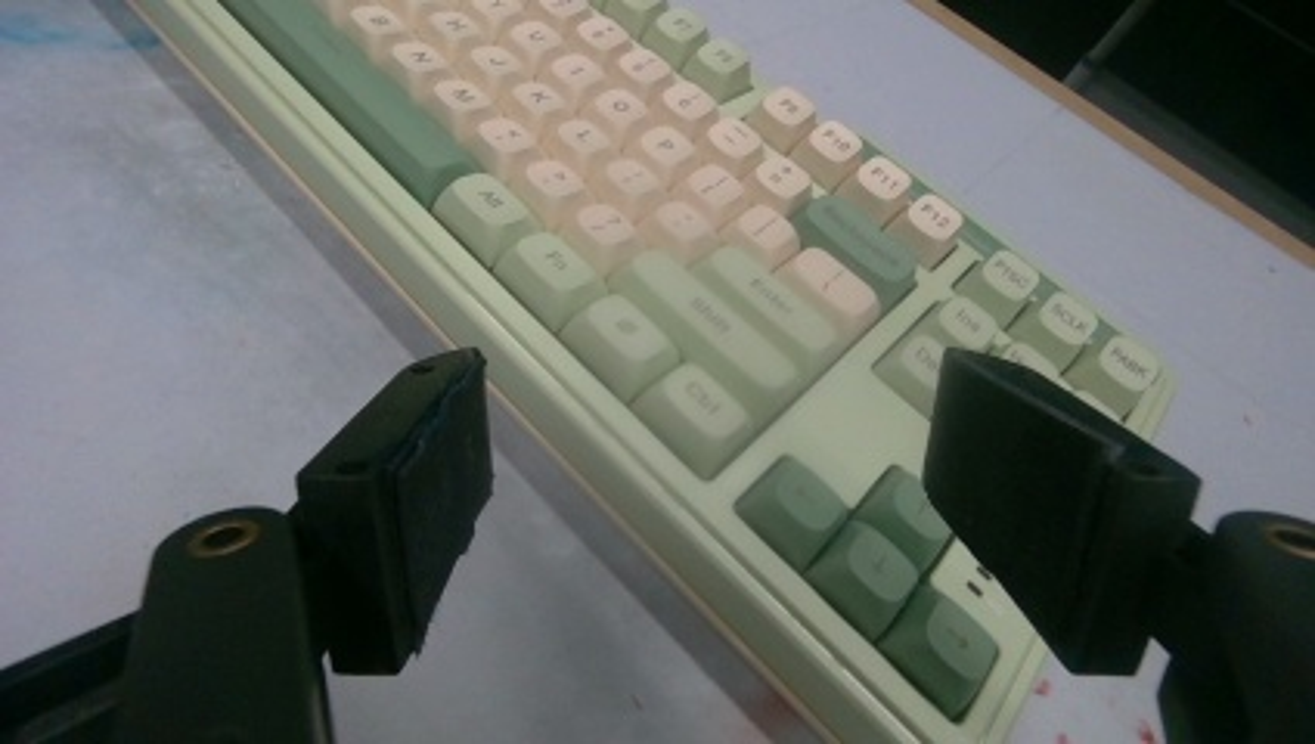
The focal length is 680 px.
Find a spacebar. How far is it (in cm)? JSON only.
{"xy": [389, 125], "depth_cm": 16.7}
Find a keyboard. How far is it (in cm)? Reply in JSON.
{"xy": [708, 274], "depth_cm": 16.8}
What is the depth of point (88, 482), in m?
0.127
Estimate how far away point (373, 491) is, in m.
0.066
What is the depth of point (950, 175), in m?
0.295
